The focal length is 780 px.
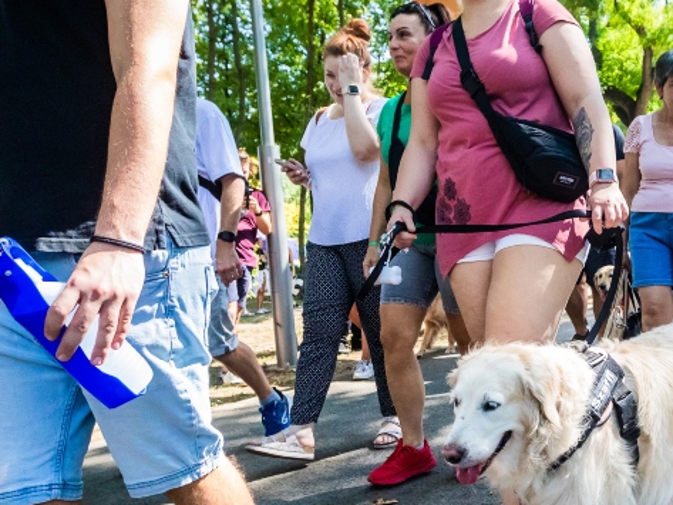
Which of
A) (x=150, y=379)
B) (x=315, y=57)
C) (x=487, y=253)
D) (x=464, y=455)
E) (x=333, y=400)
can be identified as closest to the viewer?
(x=150, y=379)

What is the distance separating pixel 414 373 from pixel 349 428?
4.36 ft

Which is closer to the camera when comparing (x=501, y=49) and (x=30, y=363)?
(x=30, y=363)

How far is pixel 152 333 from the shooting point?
5.87ft

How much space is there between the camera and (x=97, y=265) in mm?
1561

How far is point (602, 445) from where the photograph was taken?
217 centimetres

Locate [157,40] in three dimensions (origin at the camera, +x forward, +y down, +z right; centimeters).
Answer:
(166, -40, -32)

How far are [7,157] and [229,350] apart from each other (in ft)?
8.56

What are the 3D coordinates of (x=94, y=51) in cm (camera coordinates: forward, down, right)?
(181, -41, -46)

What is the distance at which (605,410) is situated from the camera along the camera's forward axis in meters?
2.17

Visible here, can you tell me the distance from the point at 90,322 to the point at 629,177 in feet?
11.6

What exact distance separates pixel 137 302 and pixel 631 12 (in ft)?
63.5

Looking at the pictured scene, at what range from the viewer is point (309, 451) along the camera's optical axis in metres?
4.32

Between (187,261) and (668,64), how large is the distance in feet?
10.6

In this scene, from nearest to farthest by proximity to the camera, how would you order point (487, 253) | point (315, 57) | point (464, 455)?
1. point (464, 455)
2. point (487, 253)
3. point (315, 57)

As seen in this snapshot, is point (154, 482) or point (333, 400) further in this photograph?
point (333, 400)

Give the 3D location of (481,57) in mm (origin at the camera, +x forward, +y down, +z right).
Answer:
(2551, -637, 488)

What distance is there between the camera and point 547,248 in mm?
2435

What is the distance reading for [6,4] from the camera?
6.03 feet

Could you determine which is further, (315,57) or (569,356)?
(315,57)

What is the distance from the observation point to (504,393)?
2160 mm

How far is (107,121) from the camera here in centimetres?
181

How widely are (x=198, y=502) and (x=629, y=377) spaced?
1.29 m
